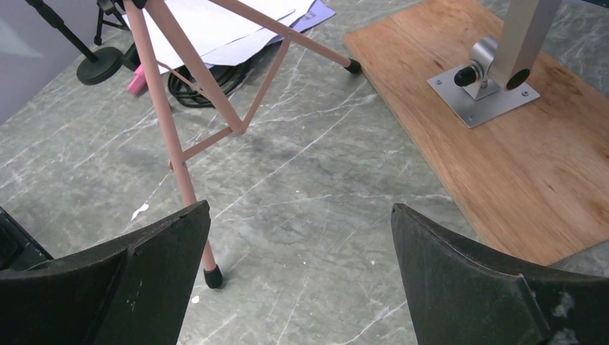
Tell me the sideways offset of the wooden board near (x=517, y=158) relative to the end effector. For the wooden board near (x=517, y=158): 9.6 in to the right.
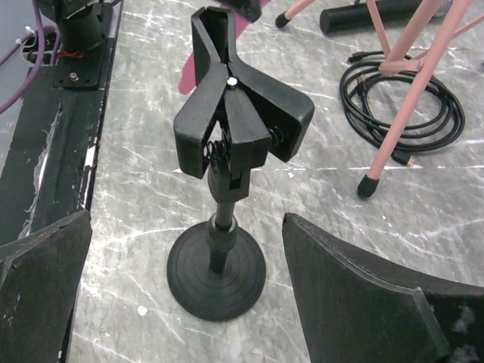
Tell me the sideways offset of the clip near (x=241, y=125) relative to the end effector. For the clip near (x=241, y=125): 0.8 in to the right.
